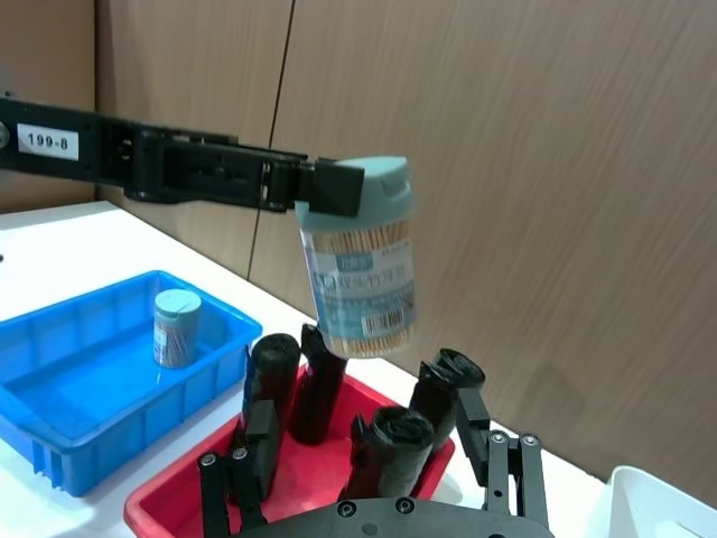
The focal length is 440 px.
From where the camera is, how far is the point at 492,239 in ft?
1.711

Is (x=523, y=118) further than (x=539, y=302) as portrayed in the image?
No

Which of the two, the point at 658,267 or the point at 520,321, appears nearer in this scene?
the point at 658,267

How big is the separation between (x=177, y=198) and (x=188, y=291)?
1.293ft

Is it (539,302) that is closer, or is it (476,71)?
(476,71)

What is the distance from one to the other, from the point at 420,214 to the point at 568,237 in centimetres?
17.3

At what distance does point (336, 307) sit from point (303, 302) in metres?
0.515

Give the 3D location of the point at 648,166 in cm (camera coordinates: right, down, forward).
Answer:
(28.4, -10.0, 42.6)

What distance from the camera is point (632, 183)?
1.430 ft

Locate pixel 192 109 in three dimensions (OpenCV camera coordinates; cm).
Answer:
(-25.9, -25.3, 69.2)

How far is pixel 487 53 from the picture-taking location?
1.540 feet

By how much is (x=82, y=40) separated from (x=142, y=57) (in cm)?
11.7

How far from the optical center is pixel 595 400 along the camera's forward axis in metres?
0.513

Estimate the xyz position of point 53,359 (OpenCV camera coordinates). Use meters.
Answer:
(-0.323, 0.096, 0.466)

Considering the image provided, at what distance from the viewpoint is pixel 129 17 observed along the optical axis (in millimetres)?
701

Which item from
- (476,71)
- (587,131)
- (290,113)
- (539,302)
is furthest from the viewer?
(290,113)

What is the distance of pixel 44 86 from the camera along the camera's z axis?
0.711 m

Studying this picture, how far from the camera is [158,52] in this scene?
0.693 meters

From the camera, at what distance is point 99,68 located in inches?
30.19

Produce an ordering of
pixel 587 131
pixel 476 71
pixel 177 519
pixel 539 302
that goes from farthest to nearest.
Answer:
1. pixel 539 302
2. pixel 476 71
3. pixel 587 131
4. pixel 177 519

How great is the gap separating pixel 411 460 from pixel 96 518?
0.263 meters

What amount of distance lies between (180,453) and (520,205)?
438 mm

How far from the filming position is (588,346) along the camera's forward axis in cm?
50.0
